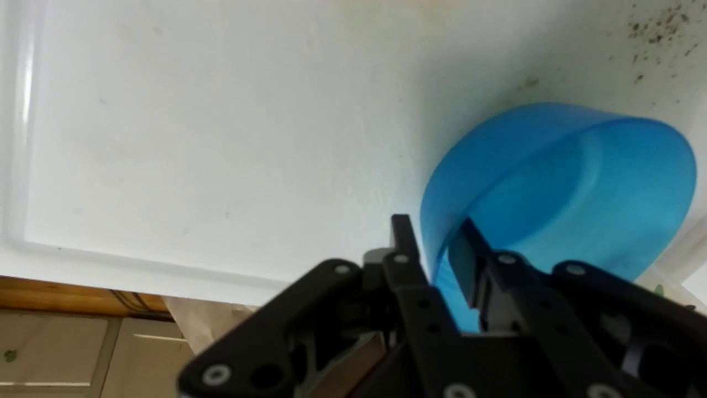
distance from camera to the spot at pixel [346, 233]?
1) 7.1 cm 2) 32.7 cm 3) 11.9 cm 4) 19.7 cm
4)
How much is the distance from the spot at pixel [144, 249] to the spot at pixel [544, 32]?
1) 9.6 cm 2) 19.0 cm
2)
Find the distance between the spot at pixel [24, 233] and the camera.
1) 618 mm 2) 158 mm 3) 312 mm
2)
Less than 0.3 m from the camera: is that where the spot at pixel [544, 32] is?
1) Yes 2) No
1)
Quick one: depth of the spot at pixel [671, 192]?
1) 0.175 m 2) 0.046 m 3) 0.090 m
1)
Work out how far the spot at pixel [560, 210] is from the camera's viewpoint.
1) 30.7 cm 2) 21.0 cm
2)
